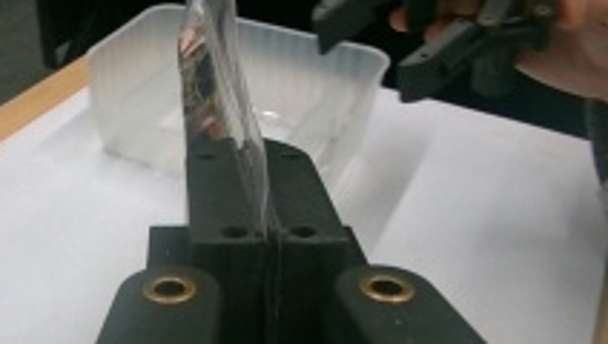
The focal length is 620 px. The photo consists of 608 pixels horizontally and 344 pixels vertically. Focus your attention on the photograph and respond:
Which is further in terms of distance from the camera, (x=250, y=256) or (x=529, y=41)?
(x=529, y=41)

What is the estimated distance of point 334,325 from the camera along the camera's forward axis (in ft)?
0.26

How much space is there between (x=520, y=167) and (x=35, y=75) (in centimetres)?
179.2

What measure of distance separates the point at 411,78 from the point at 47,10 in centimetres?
151.1

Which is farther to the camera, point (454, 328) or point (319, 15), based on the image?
point (319, 15)

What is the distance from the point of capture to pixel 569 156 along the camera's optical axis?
0.62 metres

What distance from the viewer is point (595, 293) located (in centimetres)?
48.0

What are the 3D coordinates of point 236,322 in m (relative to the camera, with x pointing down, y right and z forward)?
(0.021, -0.010, 0.087)

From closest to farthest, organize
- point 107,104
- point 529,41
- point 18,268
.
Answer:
point 529,41 < point 18,268 < point 107,104

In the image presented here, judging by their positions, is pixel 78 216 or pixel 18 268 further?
pixel 78 216

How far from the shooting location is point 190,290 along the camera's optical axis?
0.248 ft

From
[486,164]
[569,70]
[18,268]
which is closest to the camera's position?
[569,70]

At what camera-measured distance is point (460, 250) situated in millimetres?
501

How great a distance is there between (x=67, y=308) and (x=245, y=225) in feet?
1.19

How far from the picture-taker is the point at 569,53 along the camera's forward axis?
1.238 feet

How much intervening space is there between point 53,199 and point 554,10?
0.39 meters

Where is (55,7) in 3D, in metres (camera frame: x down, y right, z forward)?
(-0.434, -0.650, 1.575)

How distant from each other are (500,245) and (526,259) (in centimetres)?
2.1

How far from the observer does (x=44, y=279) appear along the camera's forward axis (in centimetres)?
42.6

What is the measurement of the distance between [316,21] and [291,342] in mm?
258

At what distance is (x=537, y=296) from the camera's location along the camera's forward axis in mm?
469

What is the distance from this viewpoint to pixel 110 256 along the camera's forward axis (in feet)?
1.48

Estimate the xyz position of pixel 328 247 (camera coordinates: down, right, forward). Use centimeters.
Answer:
(1.1, 0.3, 8.7)
